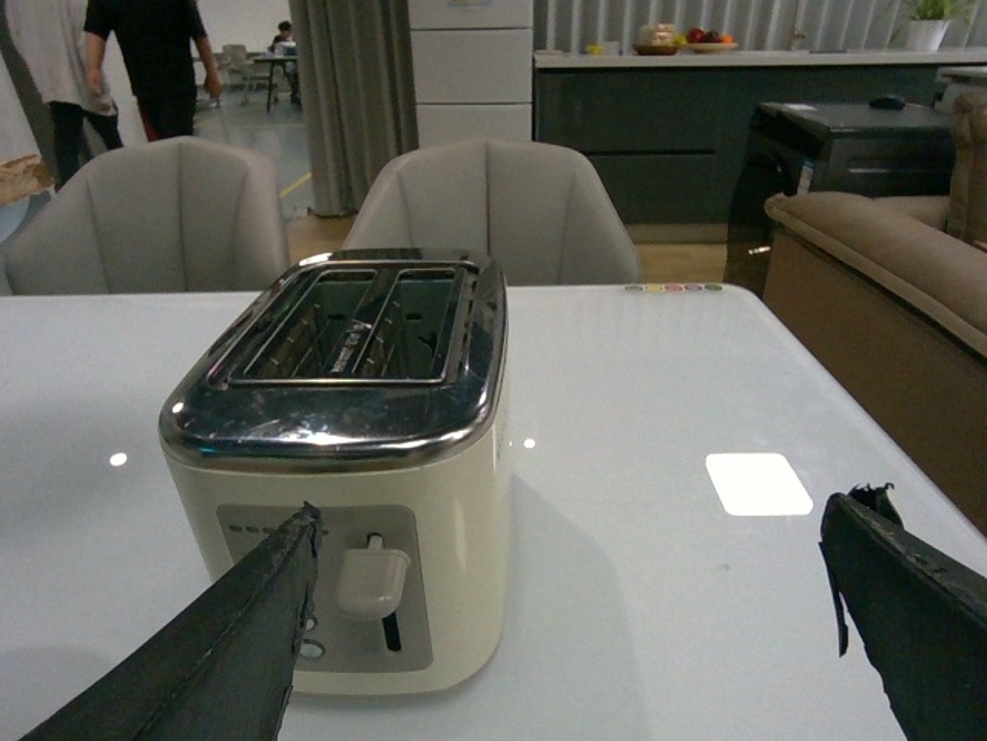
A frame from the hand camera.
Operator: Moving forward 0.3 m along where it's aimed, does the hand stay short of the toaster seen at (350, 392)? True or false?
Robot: false
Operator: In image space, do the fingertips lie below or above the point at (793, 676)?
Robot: above
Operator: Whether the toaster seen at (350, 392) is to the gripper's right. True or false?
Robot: false
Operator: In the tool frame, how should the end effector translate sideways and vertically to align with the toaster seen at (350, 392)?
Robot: 0.072 m to the left, then 0.071 m down
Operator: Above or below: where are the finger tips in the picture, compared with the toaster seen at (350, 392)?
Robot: below
